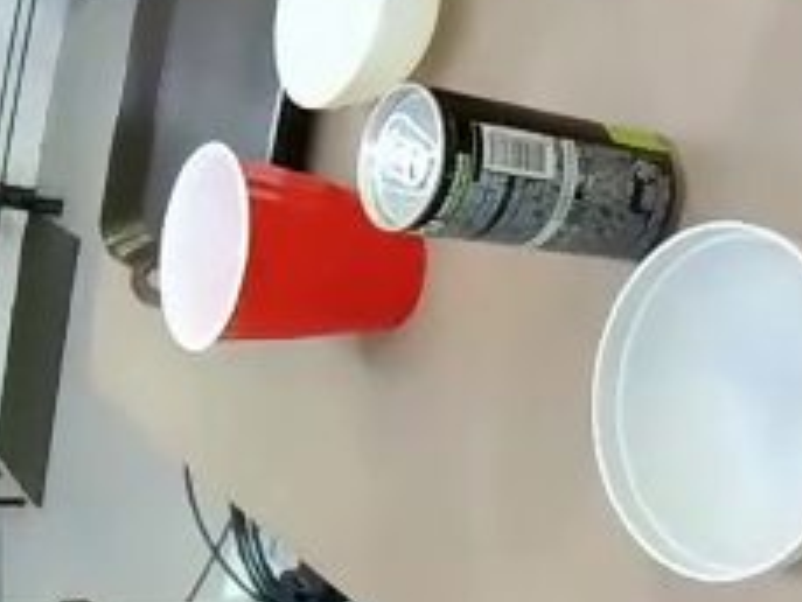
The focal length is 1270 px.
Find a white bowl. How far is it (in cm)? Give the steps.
Pixel: (737, 362)
Opposite edges: (742, 225), (742, 579)
Size in pixels = 579 - 225 = 354 px
Actual size ≈ 11.3 cm
Depth = focal length × actual size / size in pixels = 1270 × 11.3 / 354 = 40.5 cm
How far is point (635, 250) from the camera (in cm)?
47.9
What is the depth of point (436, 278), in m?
0.612
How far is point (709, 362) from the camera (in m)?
0.441
